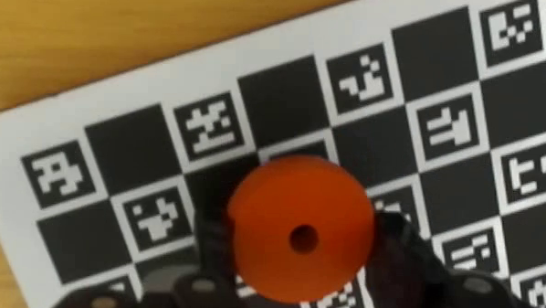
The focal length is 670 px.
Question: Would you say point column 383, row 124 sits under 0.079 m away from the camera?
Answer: no

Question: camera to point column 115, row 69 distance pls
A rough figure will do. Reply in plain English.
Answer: Somewhere near 0.17 m.

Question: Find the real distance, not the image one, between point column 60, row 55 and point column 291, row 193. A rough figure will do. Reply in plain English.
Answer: 0.07 m or so.

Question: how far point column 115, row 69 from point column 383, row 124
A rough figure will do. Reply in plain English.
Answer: Around 0.07 m.

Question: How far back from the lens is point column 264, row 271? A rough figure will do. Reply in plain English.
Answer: The camera is 0.16 m from point column 264, row 271.

